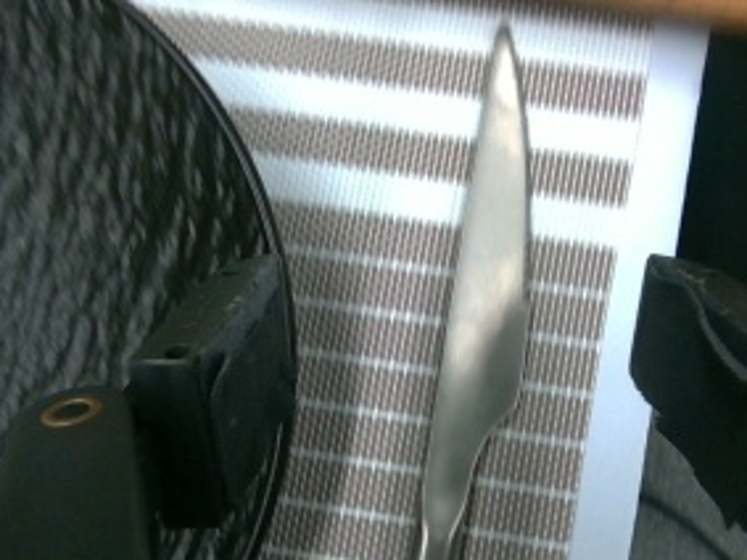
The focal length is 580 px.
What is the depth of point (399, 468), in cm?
14.7
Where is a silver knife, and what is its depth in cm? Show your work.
Pixel: (484, 302)
Opposite edges: (447, 328), (525, 340)
Apparent size = √((525 − 447)² + (340 − 328)²) = 79 px
Real size ≈ 2.0 cm
Distance = focal length × real size / apparent size = 580 × 2.0 / 79 = 14.7 cm
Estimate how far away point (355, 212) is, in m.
0.149
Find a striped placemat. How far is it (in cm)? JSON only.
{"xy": [391, 146], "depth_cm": 14.9}
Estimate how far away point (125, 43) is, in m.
0.132
